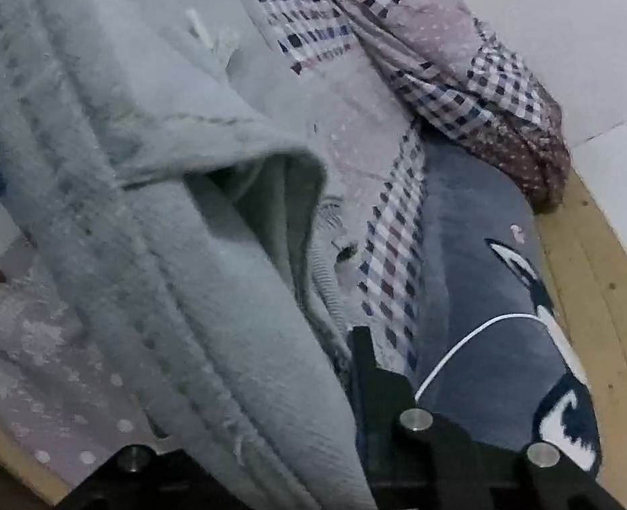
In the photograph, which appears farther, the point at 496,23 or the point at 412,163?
the point at 496,23

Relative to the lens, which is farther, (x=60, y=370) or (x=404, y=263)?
(x=404, y=263)

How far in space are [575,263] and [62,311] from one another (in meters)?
0.988

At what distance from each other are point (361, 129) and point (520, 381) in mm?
493

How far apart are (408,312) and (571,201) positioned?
77.9cm

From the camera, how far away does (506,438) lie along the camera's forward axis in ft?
1.063

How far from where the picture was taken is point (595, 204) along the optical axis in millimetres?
932

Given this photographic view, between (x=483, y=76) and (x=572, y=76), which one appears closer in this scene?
(x=483, y=76)

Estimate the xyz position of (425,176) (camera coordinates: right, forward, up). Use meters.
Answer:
(0.260, 0.931, 0.183)

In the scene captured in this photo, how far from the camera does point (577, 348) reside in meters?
0.672

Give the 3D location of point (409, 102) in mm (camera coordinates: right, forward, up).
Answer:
(248, 1003, 394)

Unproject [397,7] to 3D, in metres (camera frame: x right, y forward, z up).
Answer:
(0.188, 0.816, 0.571)

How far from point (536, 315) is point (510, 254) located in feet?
0.582

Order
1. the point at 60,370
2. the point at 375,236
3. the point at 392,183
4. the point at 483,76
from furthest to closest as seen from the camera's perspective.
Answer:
the point at 483,76, the point at 392,183, the point at 375,236, the point at 60,370

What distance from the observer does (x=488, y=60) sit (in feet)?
2.908

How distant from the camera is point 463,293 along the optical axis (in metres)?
0.507

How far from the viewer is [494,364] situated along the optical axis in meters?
0.392

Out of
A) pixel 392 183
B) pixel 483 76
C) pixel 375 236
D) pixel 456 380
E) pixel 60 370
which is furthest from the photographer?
pixel 483 76

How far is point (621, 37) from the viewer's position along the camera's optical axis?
1.008m

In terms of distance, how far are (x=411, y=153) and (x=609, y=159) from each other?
2.655ft

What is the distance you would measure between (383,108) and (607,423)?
77.0 centimetres

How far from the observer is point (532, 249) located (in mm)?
771

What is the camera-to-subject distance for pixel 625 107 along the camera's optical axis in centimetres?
114.5
